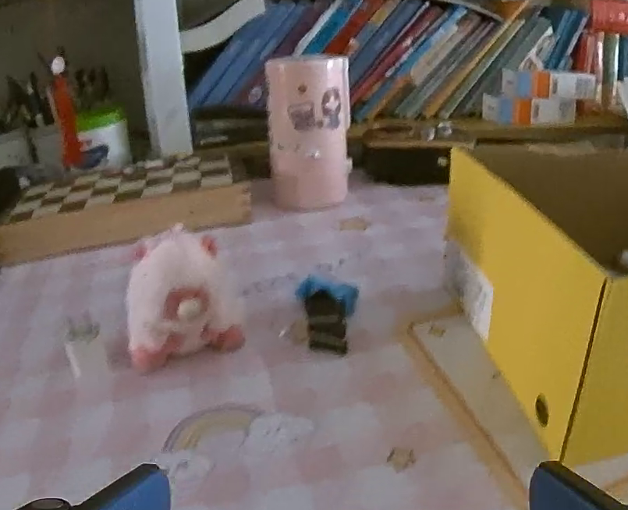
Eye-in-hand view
### Estimate depth: the spot at pixel x=74, y=395.
(A) 0.23 metres
(B) 0.37 metres
(B) 0.37 metres

### What depth does the camera see the spot at pixel x=293, y=359 at?
(A) 0.39 metres
(B) 0.77 metres
(A) 0.39 metres

### Roughly how far is the spot at pixel x=112, y=84 from the spot at pixel x=581, y=41 in the actual scene?
(A) 0.39 metres
(B) 0.77 metres
(C) 1.52 metres
(D) 0.20 metres
(B) 0.77 metres

### What depth would a depth sensor at the camera report for the spot at pixel x=159, y=93?
(A) 1.80 metres
(B) 0.42 metres
(C) 0.68 metres
(D) 1.11 metres
(C) 0.68 metres

### the depth at the spot at pixel x=550, y=270?
(A) 0.41 metres
(B) 0.20 metres
(C) 0.28 metres
(D) 0.14 metres
(C) 0.28 metres

### Please tell me the depth of the spot at pixel x=447, y=370 as seen from the camera.
(A) 0.37 metres
(B) 0.80 metres
(C) 0.17 metres
(A) 0.37 metres

